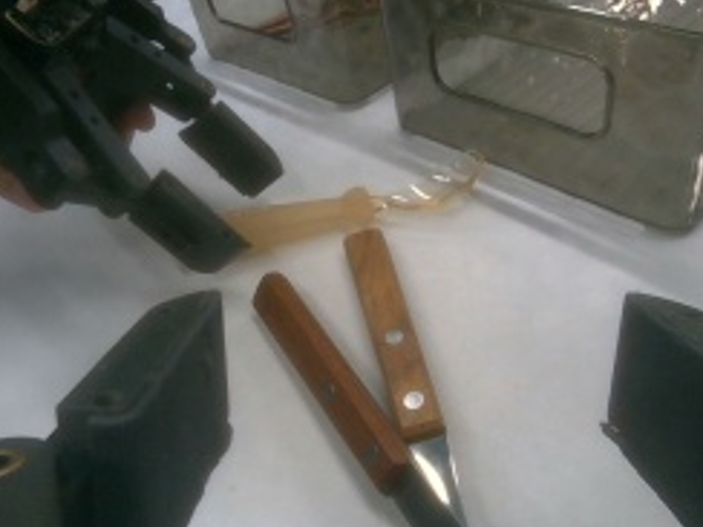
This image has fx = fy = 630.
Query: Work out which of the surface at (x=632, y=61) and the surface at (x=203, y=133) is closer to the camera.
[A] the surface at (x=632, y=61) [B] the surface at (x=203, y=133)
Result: [A] the surface at (x=632, y=61)
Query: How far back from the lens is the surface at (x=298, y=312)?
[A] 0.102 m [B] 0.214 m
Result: [B] 0.214 m
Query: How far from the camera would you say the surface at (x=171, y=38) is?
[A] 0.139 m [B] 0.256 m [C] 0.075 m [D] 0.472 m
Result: [B] 0.256 m
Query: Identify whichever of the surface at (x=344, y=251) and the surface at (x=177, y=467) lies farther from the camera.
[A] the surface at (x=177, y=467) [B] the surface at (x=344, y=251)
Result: [B] the surface at (x=344, y=251)
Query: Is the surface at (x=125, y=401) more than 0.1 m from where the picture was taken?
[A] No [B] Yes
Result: [A] No
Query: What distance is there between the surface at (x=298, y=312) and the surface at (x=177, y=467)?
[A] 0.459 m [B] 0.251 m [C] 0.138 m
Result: [C] 0.138 m
